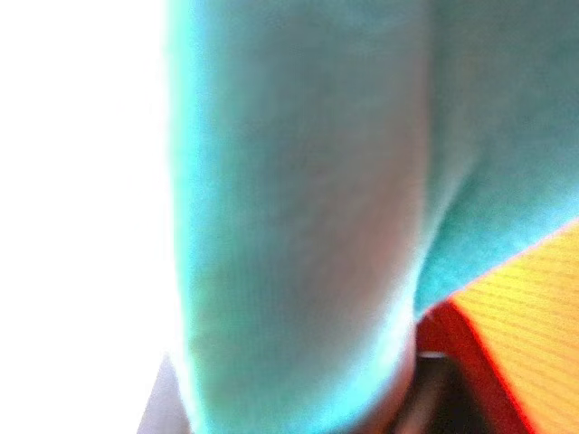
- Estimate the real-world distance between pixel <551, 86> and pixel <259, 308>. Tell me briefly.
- Around 0.049 meters.
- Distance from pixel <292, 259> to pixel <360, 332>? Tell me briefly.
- That's roughly 0.015 meters.
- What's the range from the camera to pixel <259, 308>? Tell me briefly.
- Its depth is about 0.053 meters.
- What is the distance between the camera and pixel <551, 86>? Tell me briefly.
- Estimated at 0.045 meters.
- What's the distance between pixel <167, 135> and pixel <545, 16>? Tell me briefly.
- My estimate is 0.058 meters.
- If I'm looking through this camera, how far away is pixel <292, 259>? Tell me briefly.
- Approximately 0.052 meters.
